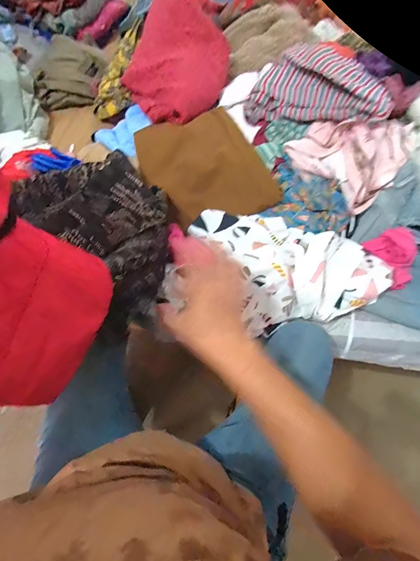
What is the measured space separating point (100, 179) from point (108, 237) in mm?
124

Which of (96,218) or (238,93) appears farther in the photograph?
(238,93)

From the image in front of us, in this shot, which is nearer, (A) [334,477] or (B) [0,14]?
(A) [334,477]

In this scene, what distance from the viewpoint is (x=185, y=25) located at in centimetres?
69.6

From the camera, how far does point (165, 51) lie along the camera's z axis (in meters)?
0.680

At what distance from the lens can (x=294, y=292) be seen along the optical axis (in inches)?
22.20

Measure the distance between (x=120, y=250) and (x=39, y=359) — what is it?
0.249 m

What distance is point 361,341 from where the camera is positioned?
1.996 feet

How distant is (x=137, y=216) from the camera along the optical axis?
55.9cm

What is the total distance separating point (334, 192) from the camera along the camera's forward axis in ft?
1.907

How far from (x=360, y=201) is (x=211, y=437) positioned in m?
0.527

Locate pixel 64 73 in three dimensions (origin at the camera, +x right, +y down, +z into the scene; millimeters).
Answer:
(-453, -645, 892)

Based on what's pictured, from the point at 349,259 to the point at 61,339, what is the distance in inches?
20.57

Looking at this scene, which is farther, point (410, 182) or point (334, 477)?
point (410, 182)

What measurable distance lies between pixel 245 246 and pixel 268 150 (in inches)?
8.83

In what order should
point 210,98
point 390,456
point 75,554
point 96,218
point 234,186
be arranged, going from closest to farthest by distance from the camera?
point 75,554
point 96,218
point 234,186
point 210,98
point 390,456

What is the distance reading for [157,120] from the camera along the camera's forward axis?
2.278ft

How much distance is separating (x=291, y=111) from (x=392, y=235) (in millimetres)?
350

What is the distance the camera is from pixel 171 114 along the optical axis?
670mm

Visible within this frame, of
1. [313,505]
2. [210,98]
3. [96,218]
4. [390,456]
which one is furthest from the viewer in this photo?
[390,456]

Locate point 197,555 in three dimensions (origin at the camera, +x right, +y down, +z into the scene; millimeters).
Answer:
(-8, 181, 189)

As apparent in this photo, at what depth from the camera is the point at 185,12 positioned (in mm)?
697

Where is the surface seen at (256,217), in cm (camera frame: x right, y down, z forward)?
(9.6, -13.0, 59.1)
